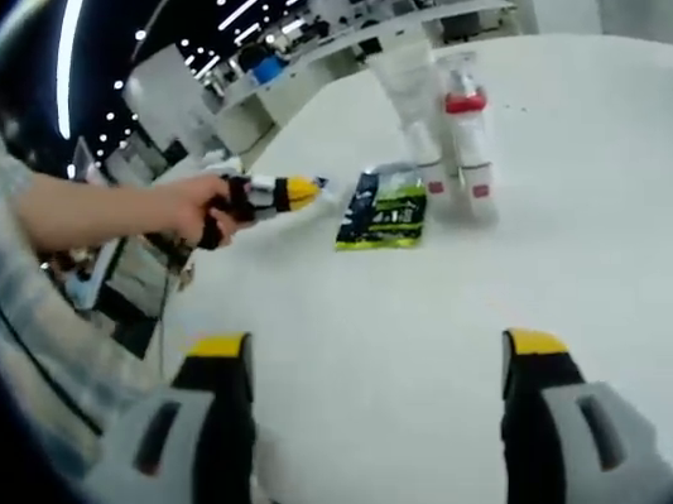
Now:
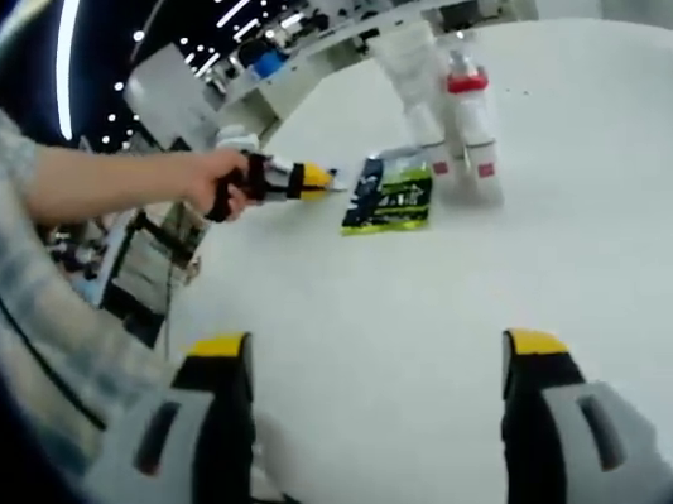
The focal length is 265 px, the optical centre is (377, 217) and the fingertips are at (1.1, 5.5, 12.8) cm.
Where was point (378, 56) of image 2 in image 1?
[378, 72]
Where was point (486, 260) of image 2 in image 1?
[480, 278]
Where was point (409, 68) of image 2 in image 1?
[409, 88]
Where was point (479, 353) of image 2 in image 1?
[477, 360]
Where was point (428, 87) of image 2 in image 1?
[427, 107]
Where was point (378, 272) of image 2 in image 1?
[371, 287]
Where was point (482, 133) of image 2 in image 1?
[478, 155]
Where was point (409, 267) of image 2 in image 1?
[402, 283]
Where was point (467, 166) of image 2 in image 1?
[462, 186]
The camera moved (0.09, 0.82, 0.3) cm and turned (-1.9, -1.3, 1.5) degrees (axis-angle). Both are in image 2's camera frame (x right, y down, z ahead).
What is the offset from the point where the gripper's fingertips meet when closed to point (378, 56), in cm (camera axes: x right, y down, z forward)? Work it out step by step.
Same point in image 1: (378, 72)
Lens distortion: too large to triangulate
Depth by eye: about 20.9 cm
Right of the camera: about 0.0 cm
Down from the camera: about -14.7 cm
From the fingertips = (right, down, depth) - fingertips = (0.0, -14.7, 20.9) - (1.1, 5.5, 12.8) = (-1.1, -20.2, 8.1) cm
Would the fingertips close on that exact spot? no
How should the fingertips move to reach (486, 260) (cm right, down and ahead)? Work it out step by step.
Same point in image 1: (480, 278)
Lens distortion: small
Without the rotation = (480, 278) rotated by (1.9, 1.3, -1.5) degrees = (488, 267)
Shift in y = 267 - 260 = 7 px, too small to triangulate
Depth by eye: about 22.6 cm
Right of the camera: about 9.9 cm
Down from the camera: about 4.0 cm
From the fingertips = (right, down, depth) - fingertips = (9.9, 4.0, 22.6) - (1.1, 5.5, 12.8) = (8.8, -1.5, 9.8) cm
Would the fingertips close on that exact spot? no
